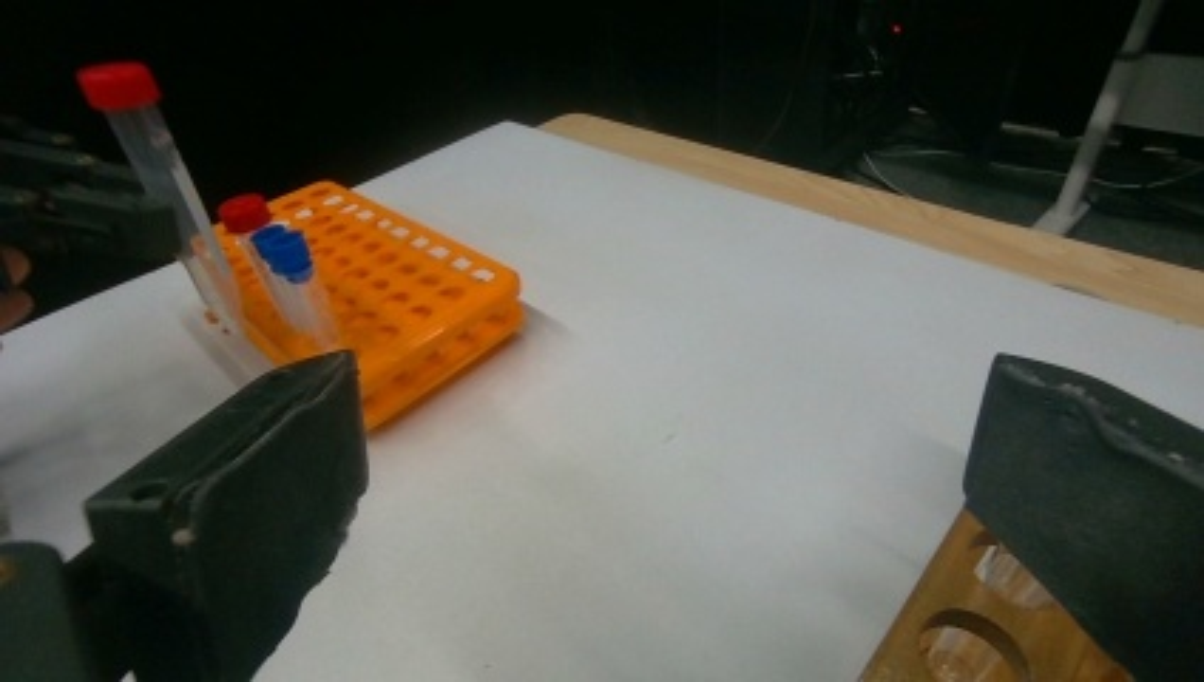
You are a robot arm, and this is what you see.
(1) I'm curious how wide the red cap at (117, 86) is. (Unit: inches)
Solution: about 0.6 in
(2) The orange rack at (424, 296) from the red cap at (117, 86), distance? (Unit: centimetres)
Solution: about 16.5 cm
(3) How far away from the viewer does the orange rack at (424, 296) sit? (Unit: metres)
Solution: about 0.349 m
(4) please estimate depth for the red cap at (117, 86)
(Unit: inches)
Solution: about 8.5 in
